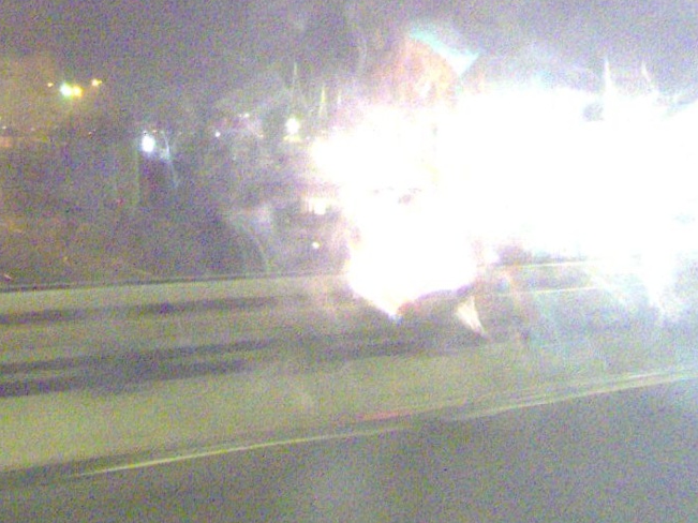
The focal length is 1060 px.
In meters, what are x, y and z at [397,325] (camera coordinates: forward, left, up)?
(8.65, -0.36, -0.48)

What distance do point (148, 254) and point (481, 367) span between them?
333 cm

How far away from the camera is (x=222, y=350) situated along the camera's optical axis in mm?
7493

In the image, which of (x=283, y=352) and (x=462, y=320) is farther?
(x=462, y=320)

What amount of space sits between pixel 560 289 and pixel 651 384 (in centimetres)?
98

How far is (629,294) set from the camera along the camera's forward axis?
967 centimetres

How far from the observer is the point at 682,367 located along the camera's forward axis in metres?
8.40

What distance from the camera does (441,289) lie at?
774cm

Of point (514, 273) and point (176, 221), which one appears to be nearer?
point (514, 273)

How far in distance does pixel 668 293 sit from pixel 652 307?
1.65 meters

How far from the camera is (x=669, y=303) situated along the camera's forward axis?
10.9 m

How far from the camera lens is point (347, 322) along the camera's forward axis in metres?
8.67

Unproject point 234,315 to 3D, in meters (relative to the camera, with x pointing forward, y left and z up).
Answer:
(6.50, 0.71, -0.32)

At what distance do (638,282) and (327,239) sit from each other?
3.08m

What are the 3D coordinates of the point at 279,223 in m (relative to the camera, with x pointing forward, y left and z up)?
(10.49, 0.70, 0.36)

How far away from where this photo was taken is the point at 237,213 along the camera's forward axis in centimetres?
1011

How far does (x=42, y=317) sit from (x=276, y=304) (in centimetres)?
157

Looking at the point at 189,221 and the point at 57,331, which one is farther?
the point at 189,221

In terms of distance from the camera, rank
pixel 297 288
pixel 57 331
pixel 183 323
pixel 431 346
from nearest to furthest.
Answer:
pixel 57 331 < pixel 183 323 < pixel 297 288 < pixel 431 346

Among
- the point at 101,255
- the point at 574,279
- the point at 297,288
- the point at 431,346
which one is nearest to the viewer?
the point at 297,288

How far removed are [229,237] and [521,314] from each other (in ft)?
8.96

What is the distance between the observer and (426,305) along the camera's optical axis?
7.58 meters

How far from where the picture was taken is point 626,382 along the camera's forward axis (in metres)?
7.83
